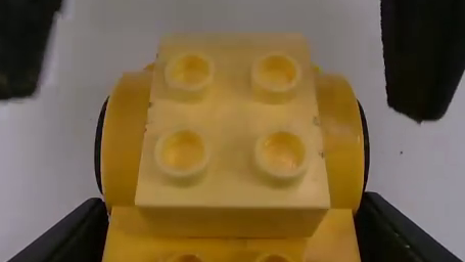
Input: how much distance between gripper fingers and the pale yellow block near (231, 146)
Report lengths in m.
Output: Approx. 0.035 meters
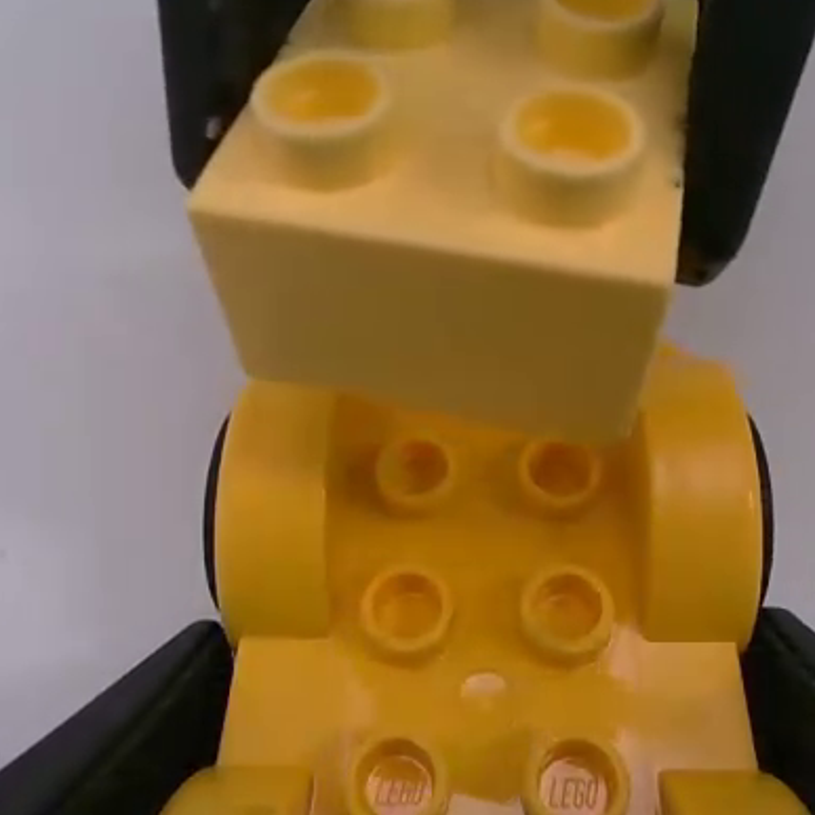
Input: how much distance between gripper fingers and the light yellow four-stud block near (445, 270)
Report lengths in m.
Output: Approx. 0.058 meters
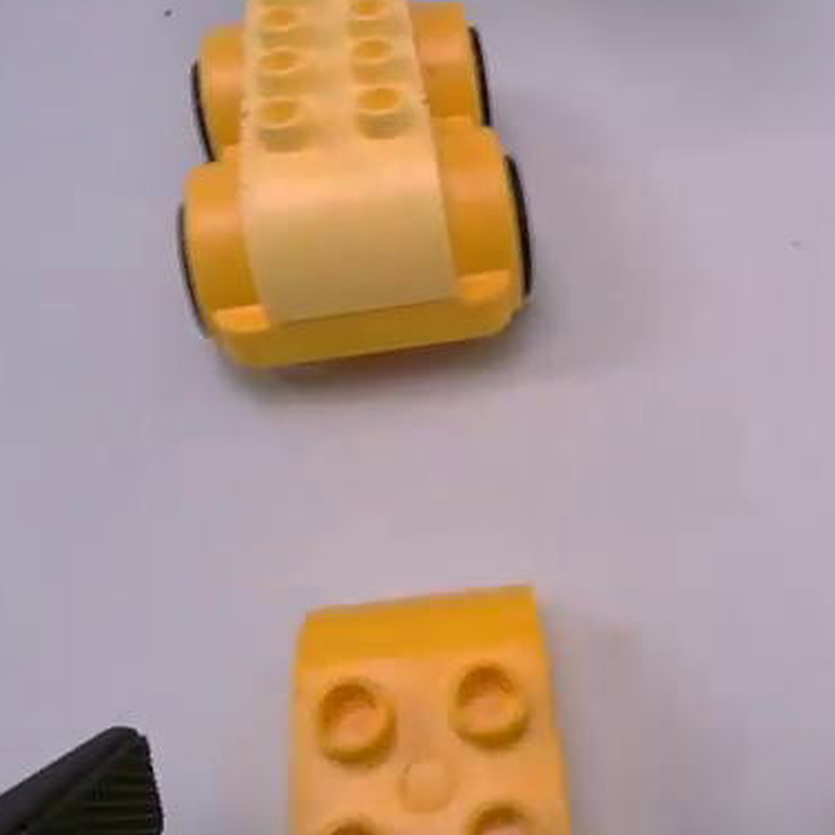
Input: how much distance between gripper fingers and the block near (430, 778)
Report lengths in m.
Output: Approx. 0.009 meters
